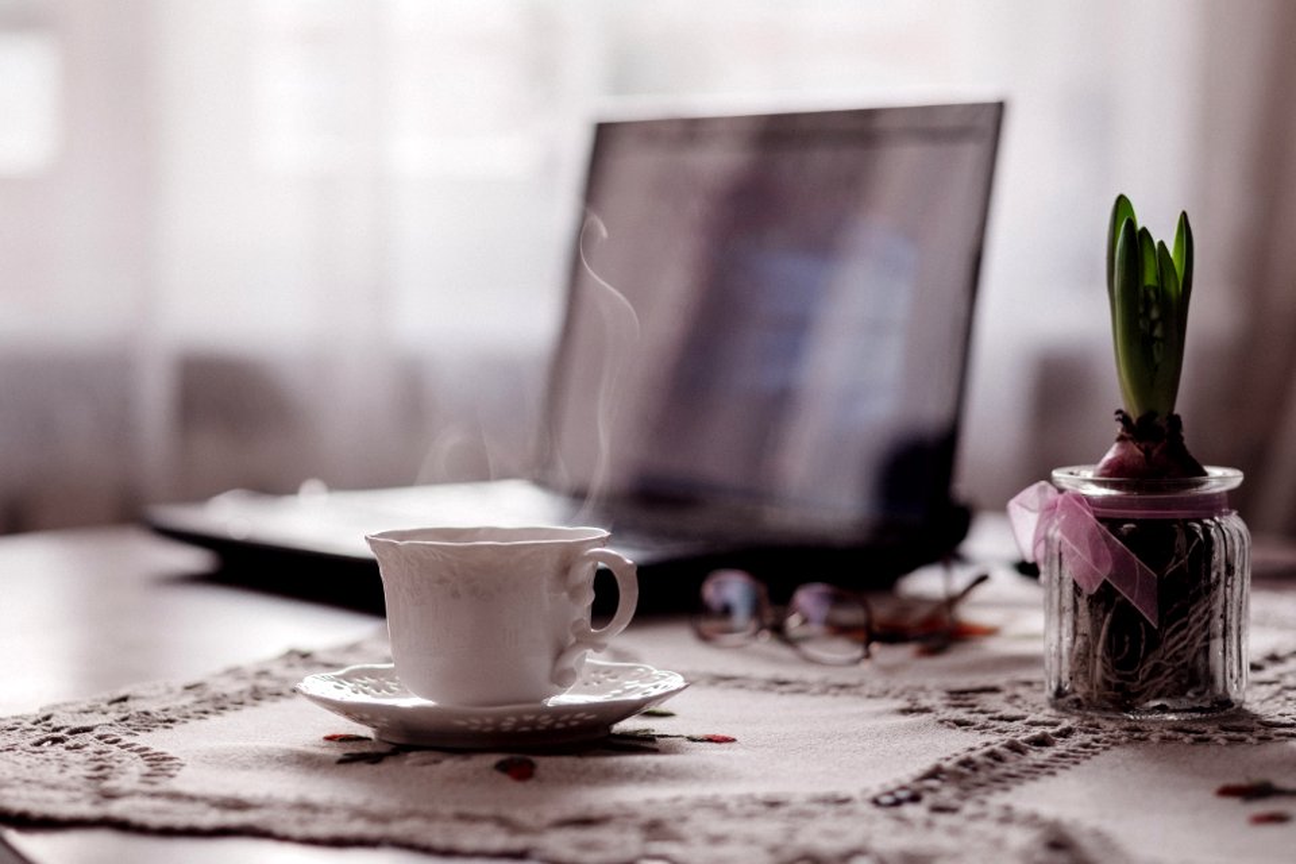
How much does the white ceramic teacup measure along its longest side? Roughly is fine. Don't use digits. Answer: nine centimetres
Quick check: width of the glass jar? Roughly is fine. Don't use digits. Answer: eight centimetres
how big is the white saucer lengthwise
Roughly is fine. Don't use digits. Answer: fourteen centimetres
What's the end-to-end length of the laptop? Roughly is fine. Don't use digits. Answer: forty-five centimetres
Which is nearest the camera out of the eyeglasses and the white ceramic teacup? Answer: the white ceramic teacup
